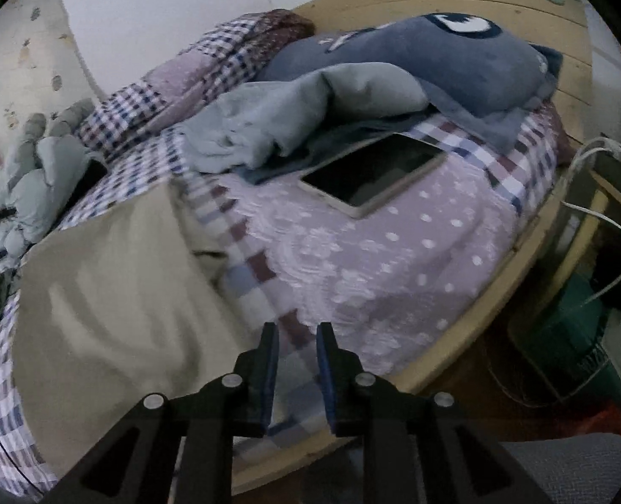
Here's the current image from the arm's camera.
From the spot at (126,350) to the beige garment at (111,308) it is 4.6 centimeters.
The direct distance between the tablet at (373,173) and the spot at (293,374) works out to 18.5 centimeters.
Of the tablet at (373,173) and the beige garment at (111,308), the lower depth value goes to the beige garment.
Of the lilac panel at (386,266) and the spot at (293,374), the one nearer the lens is the spot at (293,374).
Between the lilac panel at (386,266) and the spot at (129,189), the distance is 49.3 centimeters.
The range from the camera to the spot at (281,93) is 22.2 centimeters.
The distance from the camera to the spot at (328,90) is 22.8 centimeters.
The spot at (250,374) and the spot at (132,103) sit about 97.9 centimeters from each other.
